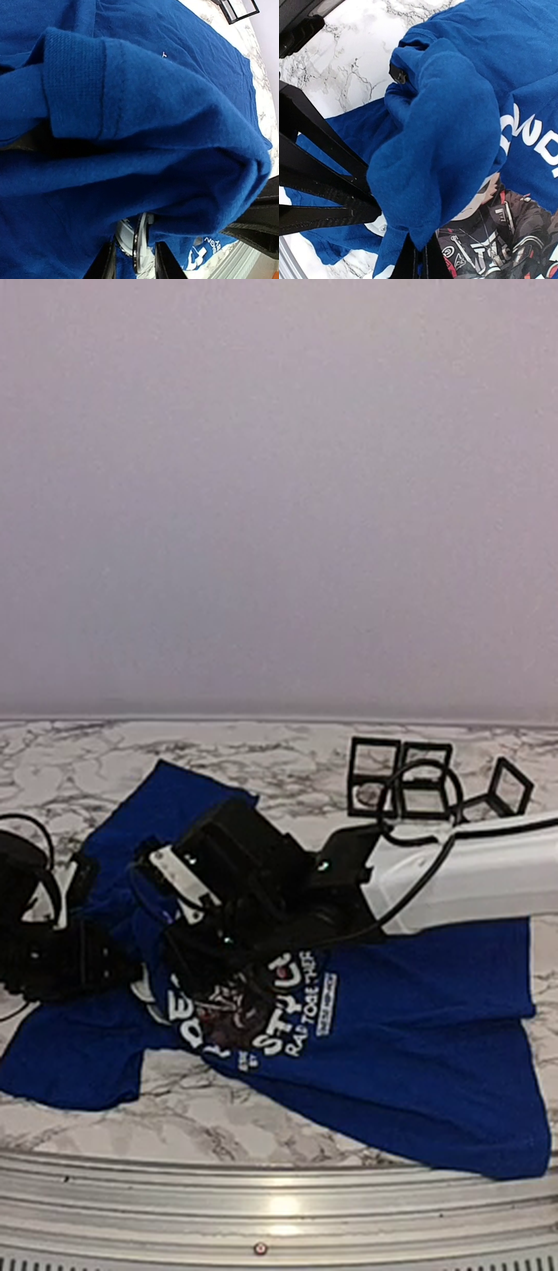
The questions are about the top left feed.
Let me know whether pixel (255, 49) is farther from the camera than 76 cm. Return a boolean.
false
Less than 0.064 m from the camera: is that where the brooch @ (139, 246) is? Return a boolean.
false
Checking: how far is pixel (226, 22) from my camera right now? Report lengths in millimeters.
387 mm
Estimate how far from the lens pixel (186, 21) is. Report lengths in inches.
10.1 in
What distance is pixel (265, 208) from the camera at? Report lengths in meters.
0.081 m
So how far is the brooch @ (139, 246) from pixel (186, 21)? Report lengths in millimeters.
283 mm
